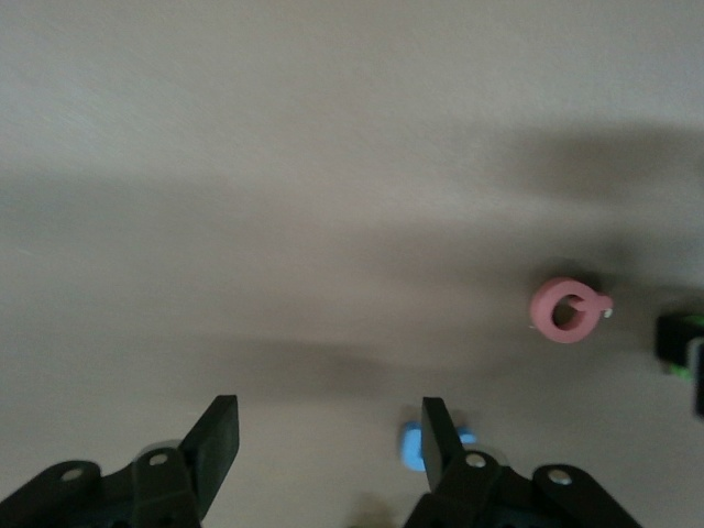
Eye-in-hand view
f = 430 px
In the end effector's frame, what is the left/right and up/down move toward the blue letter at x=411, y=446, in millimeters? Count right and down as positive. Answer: 39, 33
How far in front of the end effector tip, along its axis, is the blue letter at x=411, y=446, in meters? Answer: 0.050
